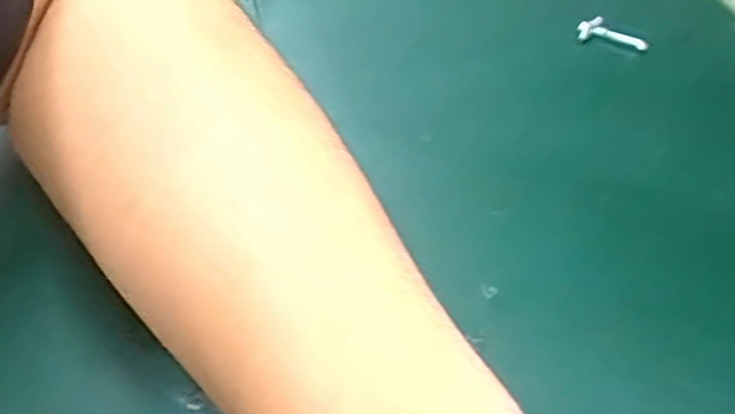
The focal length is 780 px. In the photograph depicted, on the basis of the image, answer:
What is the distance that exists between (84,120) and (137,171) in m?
0.026

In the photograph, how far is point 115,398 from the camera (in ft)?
0.749

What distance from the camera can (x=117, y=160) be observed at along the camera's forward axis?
0.710ft

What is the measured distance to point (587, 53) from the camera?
34.9 centimetres

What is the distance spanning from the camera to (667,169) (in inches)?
11.88

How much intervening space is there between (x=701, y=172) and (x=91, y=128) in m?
0.221

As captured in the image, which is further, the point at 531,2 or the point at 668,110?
the point at 531,2

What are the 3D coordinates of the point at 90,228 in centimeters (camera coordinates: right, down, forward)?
(-8.3, 0.6, 23.6)

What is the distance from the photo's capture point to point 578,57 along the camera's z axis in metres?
0.345

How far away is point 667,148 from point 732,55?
0.066 meters

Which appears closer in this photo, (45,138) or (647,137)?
(45,138)

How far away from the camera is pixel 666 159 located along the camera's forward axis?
30.5 centimetres

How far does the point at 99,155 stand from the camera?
221 millimetres

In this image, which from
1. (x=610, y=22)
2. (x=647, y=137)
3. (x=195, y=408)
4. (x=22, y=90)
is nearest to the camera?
(x=195, y=408)

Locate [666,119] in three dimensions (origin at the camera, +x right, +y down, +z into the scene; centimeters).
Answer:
(12.1, -3.6, 31.9)

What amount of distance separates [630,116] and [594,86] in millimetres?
22

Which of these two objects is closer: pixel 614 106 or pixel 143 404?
pixel 143 404

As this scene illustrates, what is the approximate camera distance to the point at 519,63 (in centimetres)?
34.9

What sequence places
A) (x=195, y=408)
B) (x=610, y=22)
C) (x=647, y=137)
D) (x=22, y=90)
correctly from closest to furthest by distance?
(x=195, y=408)
(x=22, y=90)
(x=647, y=137)
(x=610, y=22)

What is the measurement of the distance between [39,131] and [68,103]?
23 millimetres

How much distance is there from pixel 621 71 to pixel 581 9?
4.3cm

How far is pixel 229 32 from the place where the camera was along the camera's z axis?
10.09 inches

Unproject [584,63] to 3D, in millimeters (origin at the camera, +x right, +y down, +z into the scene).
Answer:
(95, -63, 343)
